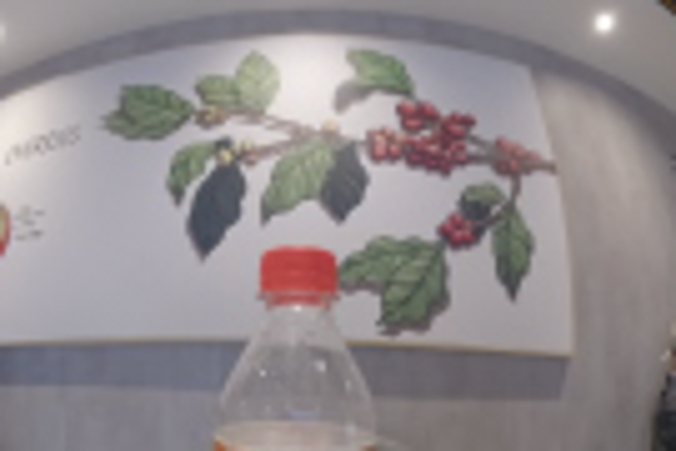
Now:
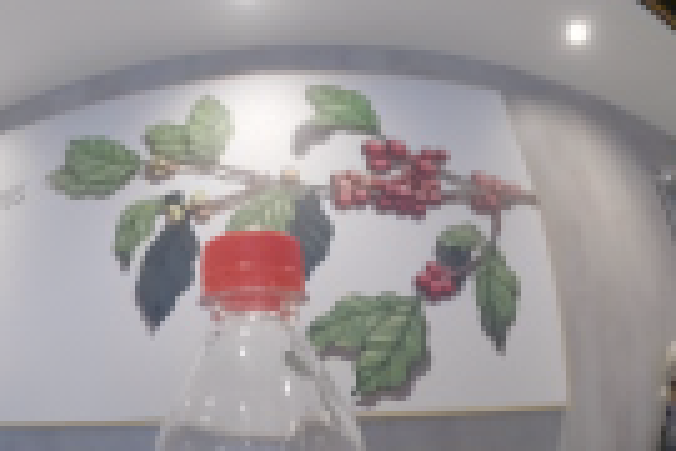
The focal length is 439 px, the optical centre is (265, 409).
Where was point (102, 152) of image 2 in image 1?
[155, 99]
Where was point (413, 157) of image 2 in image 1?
[443, 120]
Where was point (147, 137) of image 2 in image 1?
[198, 87]
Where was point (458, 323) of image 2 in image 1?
[475, 270]
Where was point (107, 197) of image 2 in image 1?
[161, 139]
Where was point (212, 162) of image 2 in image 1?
[259, 113]
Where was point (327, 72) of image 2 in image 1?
[367, 37]
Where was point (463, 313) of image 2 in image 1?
[480, 261]
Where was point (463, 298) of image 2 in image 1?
[481, 248]
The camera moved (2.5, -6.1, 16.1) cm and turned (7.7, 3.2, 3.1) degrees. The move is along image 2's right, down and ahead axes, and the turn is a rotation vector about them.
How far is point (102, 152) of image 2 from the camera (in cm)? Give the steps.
Match in image 1: (155, 99)
Lens distortion: too large to triangulate
Estimated depth ≈ 128.8 cm
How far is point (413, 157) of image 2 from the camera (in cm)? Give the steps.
Match in image 1: (443, 120)
Lens distortion: too large to triangulate
Estimated depth ≈ 120.1 cm
